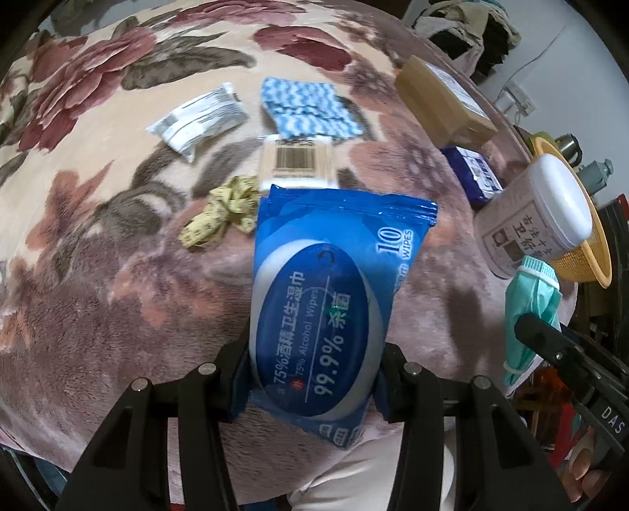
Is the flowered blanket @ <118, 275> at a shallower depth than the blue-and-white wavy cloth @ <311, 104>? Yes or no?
yes
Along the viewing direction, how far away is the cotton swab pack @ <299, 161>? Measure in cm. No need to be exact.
21cm or so.
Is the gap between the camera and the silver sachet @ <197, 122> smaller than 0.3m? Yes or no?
yes
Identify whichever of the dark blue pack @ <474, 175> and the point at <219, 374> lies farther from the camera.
I think the dark blue pack @ <474, 175>.
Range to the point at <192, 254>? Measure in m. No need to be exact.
Approximately 0.20m.
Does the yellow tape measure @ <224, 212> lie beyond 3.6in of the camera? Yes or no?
yes
